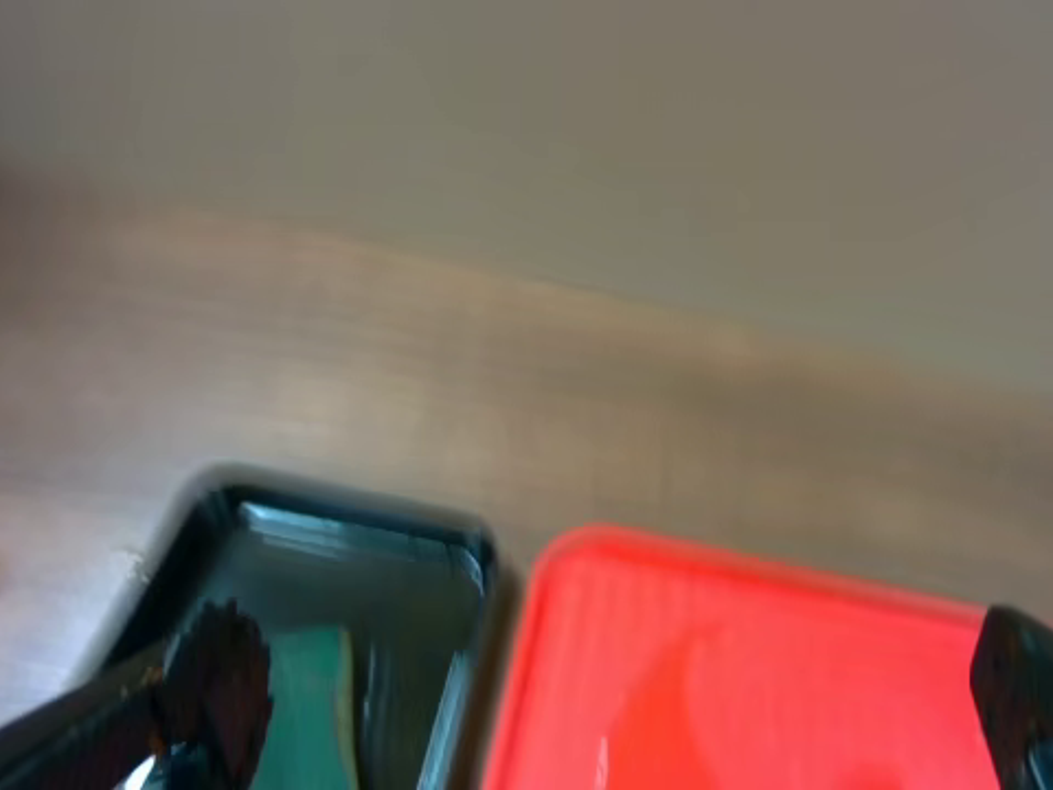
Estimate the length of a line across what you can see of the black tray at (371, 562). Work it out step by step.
True size ≈ 19.4 cm
Edges: (169, 543), (476, 678)
Size in the image = √((476 - 169)² + (678 - 543)²) = 335 px
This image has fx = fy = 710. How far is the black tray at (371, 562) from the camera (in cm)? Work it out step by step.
Depth = focal length × true size / size in the image = 710 × 19.4 / 335 = 41.1 cm
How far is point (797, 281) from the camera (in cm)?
58.0
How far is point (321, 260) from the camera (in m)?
0.594
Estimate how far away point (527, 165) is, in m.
0.516
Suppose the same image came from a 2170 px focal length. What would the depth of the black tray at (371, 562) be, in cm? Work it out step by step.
Depth = focal length × true size / size in the image = 2170 × 19.4 / 335 = 125.7 cm
